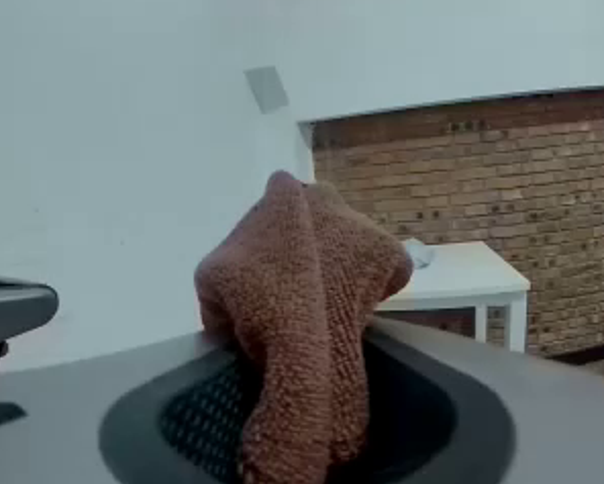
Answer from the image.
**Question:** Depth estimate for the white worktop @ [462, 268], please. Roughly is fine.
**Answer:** 1.12 metres

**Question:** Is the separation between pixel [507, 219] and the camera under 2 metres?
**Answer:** yes

